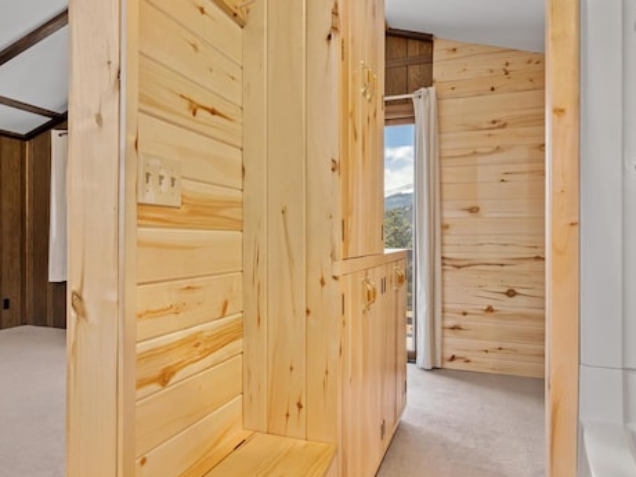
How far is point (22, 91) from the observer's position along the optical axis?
469 centimetres

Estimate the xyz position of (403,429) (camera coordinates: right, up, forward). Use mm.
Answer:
(454, -1026, 2501)

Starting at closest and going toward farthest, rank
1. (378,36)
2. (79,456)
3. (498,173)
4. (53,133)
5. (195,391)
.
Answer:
(79,456) → (195,391) → (378,36) → (498,173) → (53,133)

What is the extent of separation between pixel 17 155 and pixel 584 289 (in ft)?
19.4

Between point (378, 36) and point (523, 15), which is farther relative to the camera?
point (523, 15)

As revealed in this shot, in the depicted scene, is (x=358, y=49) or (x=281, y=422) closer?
(x=281, y=422)

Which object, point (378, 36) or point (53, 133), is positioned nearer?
point (378, 36)

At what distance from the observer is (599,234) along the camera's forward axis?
5.23 feet

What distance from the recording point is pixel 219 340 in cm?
133

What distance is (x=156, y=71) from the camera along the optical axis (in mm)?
1085

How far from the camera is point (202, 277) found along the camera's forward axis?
4.07ft

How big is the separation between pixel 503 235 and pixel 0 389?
3738 mm

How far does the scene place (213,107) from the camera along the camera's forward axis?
4.29ft

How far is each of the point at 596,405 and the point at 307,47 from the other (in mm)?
1470

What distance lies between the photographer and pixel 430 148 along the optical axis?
371 cm

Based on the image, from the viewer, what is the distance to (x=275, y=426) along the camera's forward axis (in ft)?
4.68

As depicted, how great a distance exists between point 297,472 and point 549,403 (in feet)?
3.22

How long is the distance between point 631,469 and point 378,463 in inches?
38.6

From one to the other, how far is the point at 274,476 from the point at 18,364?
349cm

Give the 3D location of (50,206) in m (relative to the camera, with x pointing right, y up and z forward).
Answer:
(-3.10, 0.36, 5.35)

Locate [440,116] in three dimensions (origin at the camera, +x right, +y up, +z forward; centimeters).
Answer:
(96, 96, 380)

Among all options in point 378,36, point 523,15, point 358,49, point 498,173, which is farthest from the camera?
point 498,173

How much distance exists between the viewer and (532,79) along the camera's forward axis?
3.55 meters
